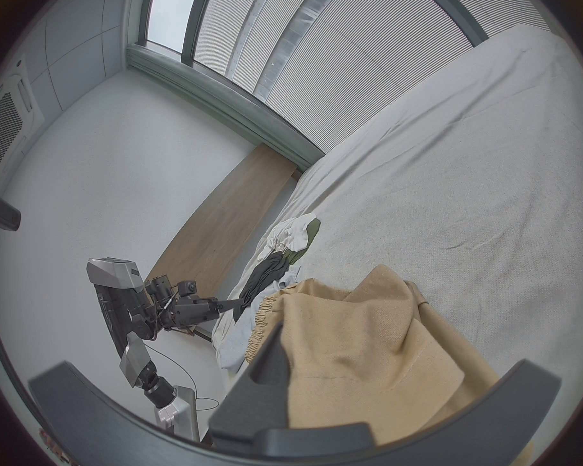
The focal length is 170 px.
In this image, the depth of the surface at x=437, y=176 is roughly 0.230m.
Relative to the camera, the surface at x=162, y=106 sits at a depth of 1.029m.
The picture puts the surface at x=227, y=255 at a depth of 1.003m.
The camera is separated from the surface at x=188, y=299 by 0.283m.
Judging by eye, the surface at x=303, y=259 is 0.498m from the camera.
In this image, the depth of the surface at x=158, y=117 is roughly 1.003m.
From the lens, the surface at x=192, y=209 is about 1.027m away.
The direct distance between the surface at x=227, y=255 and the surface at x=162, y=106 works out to 1.485m.
